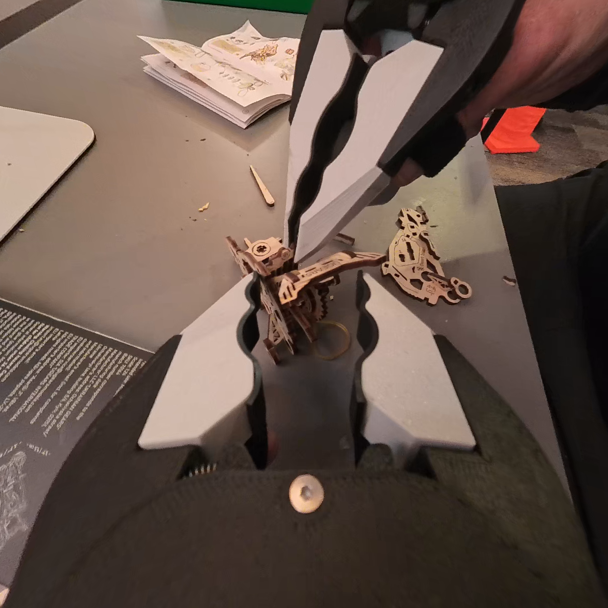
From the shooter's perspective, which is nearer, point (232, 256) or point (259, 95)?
point (232, 256)

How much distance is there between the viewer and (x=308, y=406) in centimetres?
16.4

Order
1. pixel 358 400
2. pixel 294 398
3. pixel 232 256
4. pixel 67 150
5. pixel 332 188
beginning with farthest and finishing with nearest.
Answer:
pixel 67 150 → pixel 232 256 → pixel 294 398 → pixel 332 188 → pixel 358 400

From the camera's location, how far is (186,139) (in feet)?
0.900

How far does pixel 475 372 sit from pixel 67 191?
31.0 centimetres

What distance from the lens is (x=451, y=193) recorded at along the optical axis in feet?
0.867

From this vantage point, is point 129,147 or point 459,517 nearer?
point 459,517

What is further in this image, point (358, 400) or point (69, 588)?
point (358, 400)

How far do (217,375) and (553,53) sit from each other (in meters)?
0.176

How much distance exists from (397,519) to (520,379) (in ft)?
0.612

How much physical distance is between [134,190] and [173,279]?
0.102 meters

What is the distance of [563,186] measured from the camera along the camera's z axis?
0.275 metres

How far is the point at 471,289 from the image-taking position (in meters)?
0.212

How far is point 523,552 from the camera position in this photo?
4.5 cm

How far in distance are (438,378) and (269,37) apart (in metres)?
0.524

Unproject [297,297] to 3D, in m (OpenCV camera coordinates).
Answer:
(-0.003, -0.003, 0.131)

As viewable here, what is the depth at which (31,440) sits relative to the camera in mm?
123

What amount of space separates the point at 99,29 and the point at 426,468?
0.588 metres

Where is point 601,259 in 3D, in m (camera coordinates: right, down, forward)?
(0.227, -0.034, 0.206)

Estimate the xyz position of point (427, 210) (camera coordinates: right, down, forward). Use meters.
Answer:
(0.114, -0.086, 0.250)

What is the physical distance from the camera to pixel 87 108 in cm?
28.6

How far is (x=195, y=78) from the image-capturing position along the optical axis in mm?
312

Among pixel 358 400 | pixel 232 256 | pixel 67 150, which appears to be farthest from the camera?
pixel 67 150
